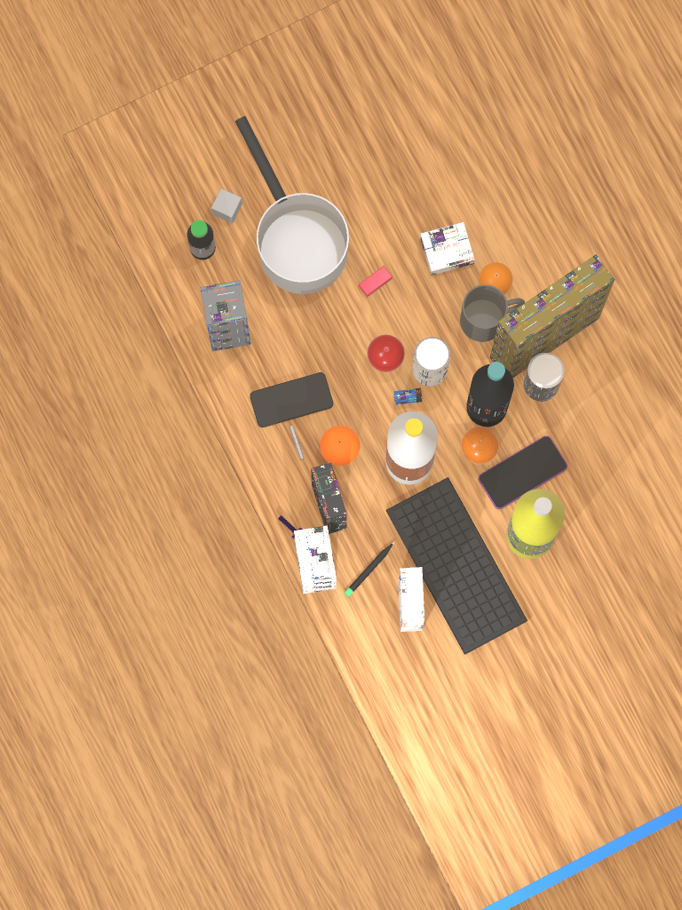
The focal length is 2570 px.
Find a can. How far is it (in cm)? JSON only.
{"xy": [543, 377], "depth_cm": 464.4}
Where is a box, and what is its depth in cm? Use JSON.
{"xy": [329, 498], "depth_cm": 454.9}
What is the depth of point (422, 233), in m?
4.792
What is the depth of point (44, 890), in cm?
538.7
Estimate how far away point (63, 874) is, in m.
5.394
